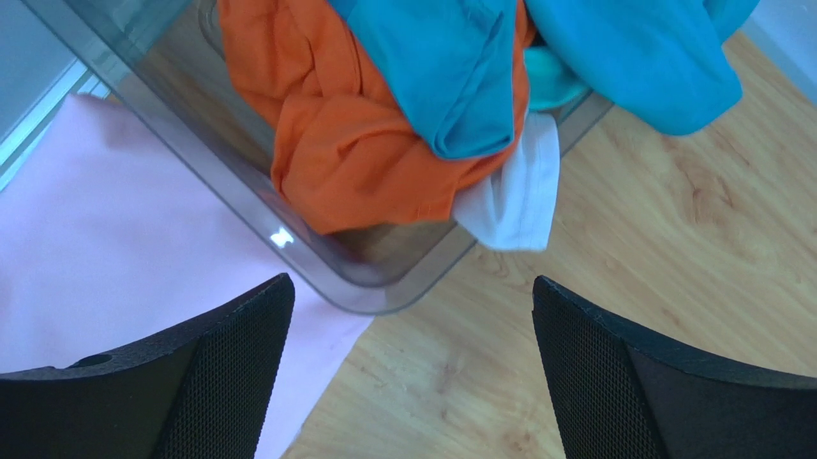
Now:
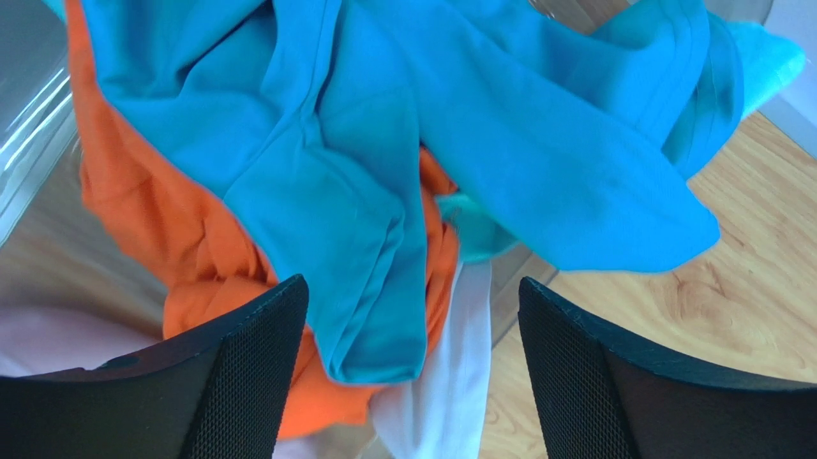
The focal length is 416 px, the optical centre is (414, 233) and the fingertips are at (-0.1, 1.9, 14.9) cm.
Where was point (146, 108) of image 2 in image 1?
out of view
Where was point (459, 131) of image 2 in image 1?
out of view
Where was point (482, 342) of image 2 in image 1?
[552, 151]
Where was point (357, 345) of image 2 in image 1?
[456, 129]
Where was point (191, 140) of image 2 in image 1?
out of view
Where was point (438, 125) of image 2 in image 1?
out of view
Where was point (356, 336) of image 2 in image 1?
[455, 123]
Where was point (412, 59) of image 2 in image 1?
out of view
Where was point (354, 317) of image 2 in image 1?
[454, 108]
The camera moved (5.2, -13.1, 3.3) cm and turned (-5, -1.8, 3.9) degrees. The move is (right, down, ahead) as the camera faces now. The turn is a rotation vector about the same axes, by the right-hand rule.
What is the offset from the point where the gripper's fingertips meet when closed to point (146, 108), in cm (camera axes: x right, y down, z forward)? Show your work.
Same point in image 1: out of view, so can't triangulate
Estimated depth: about 17.7 cm
Right of the camera: about -11.6 cm
Down from the camera: about -5.4 cm
Offset = (right, down, depth) - fingertips = (-11.6, -5.4, 17.7) - (-0.1, 1.9, 14.9) = (-11.5, -7.3, 2.8) cm
If I closed now, would that point be between the fingertips? no
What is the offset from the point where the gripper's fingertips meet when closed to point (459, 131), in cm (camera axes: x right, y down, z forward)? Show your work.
Same point in image 1: out of view, so can't triangulate
Estimated depth: about 19.9 cm
Right of the camera = (x - centre x) * depth / focal length = (459 - 414) * 19.9 / 416 = 2.2 cm
Down from the camera = (y - centre y) * depth / focal length = (131 - 233) * 19.9 / 416 = -4.9 cm
Offset = (right, down, depth) - fingertips = (2.2, -4.9, 19.9) - (-0.1, 1.9, 14.9) = (2.3, -6.8, 5.0) cm
If I closed now, would that point be between the fingertips? no
